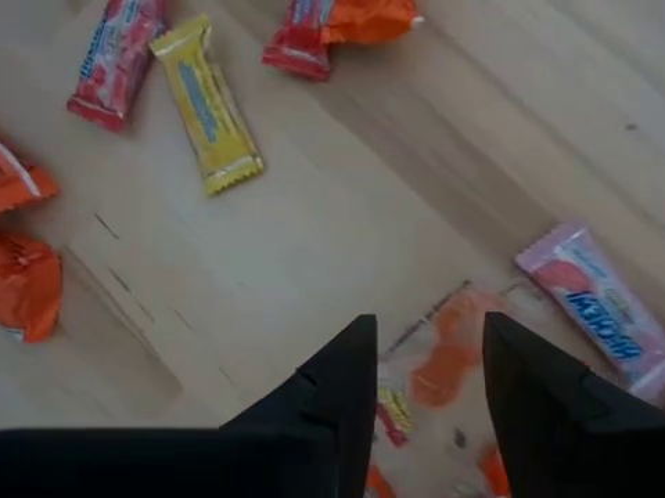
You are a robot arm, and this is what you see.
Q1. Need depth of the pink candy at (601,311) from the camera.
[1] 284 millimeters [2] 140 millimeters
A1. 2

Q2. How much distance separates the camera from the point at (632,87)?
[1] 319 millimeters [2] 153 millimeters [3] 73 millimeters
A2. 2

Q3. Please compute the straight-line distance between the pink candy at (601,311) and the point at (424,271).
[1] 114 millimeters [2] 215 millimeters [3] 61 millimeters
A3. 3

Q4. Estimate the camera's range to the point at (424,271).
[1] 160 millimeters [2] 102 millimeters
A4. 1

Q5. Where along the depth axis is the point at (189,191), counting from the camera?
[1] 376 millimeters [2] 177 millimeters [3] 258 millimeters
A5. 2

